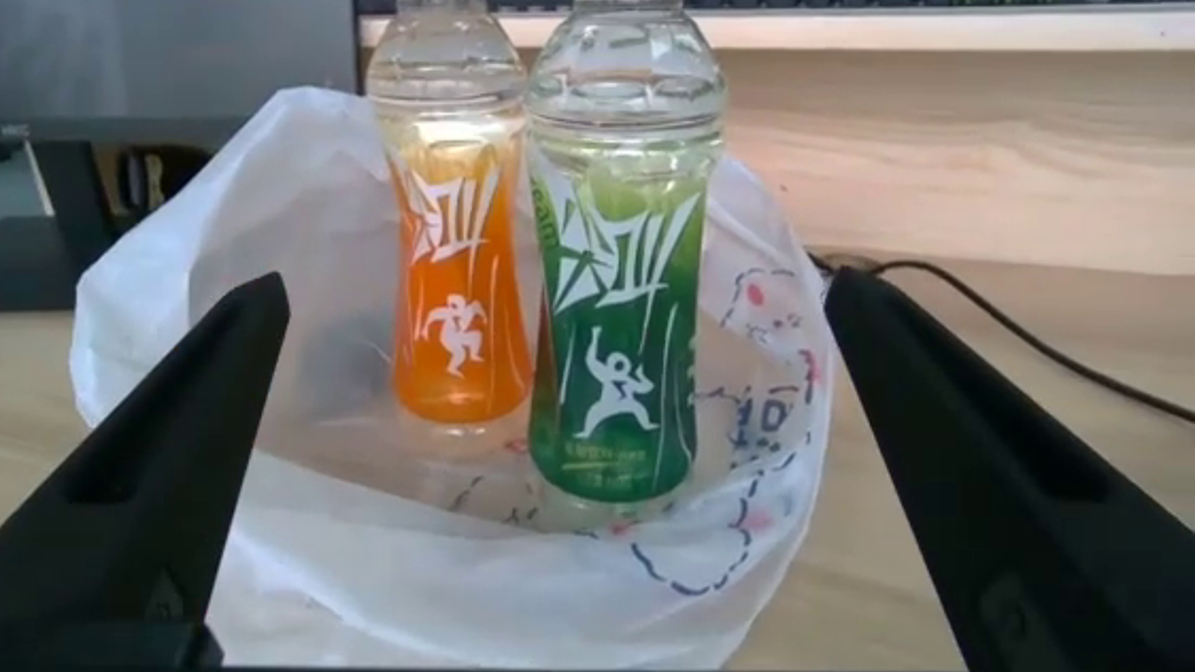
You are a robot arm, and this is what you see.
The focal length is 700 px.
The label located at (621, 228) measures six centimetres across.
The white shopping bag located at (394, 568) is at a depth of twenty-two centimetres.
The label located at (621, 228) has a depth from the camera of twenty-three centimetres.
